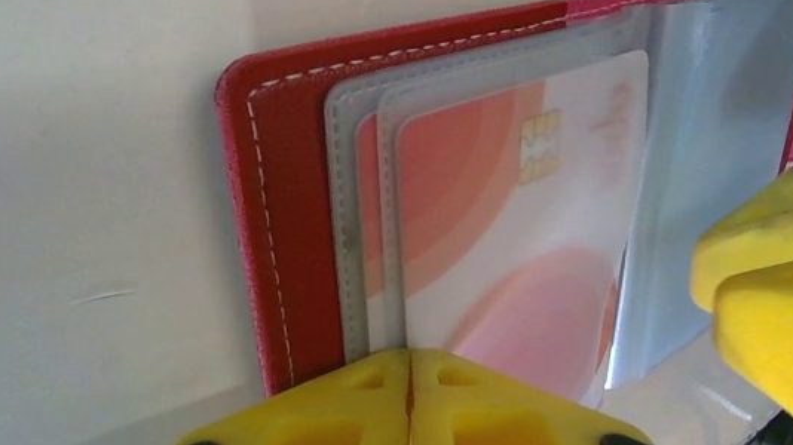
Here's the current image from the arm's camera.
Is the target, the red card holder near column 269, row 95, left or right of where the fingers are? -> left
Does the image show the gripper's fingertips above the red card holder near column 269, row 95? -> no
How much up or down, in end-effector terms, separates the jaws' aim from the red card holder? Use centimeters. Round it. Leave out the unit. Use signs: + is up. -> 5
